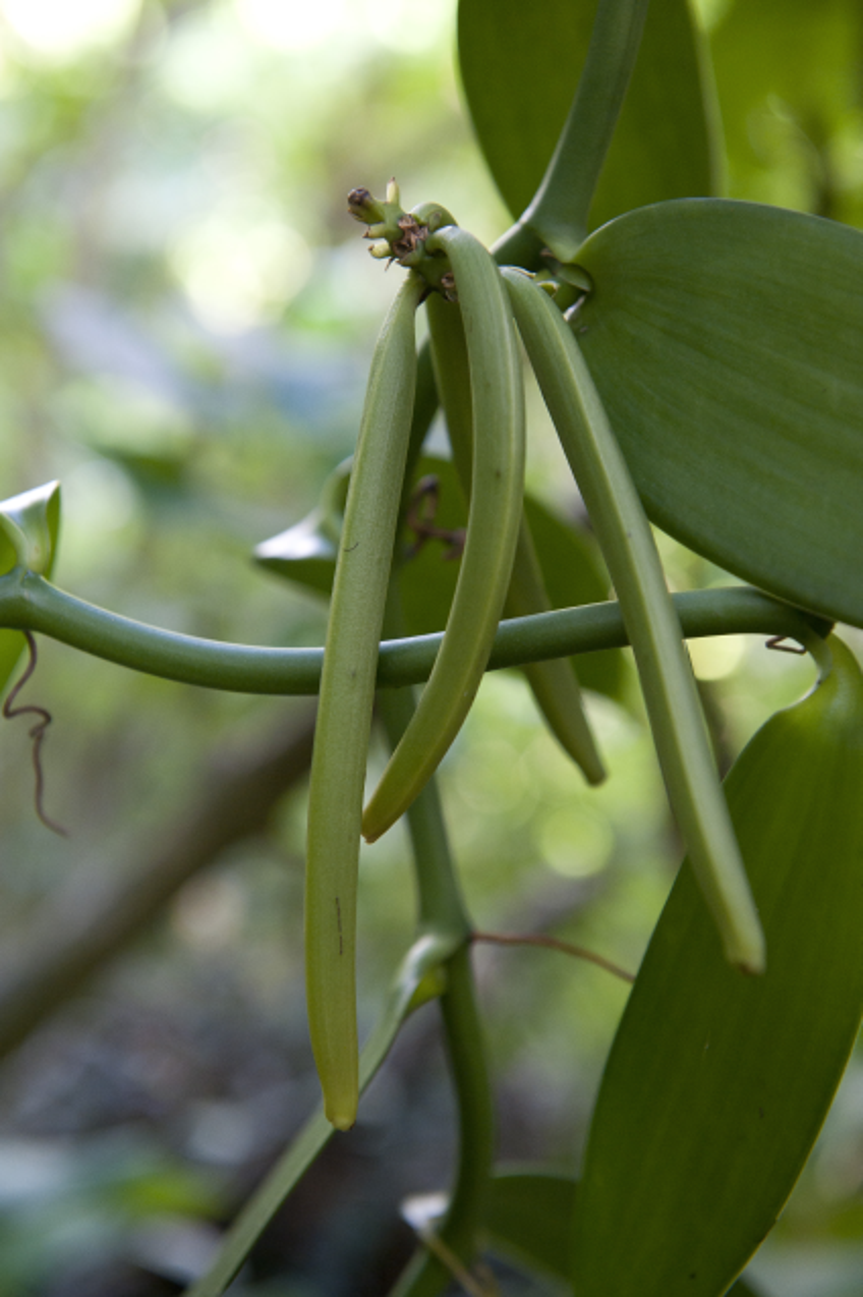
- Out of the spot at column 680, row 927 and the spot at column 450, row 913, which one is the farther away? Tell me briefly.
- That's the spot at column 450, row 913.
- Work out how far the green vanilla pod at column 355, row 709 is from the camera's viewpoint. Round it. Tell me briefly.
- It's roughly 24 cm from the lens.
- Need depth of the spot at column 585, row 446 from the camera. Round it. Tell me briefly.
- About 24 cm.
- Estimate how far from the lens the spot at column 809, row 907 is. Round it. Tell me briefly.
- The depth is 26 cm.
